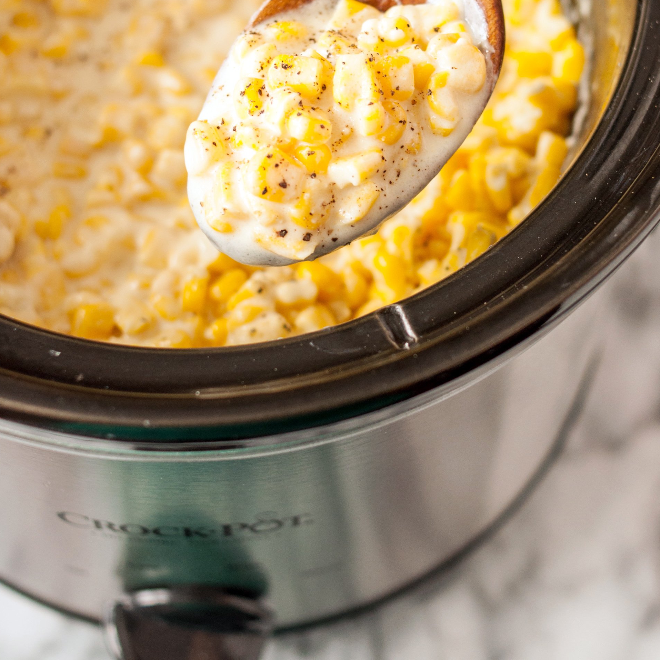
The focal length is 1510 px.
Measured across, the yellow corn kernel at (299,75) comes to 9 millimetres.
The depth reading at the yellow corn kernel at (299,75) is 381 millimetres.
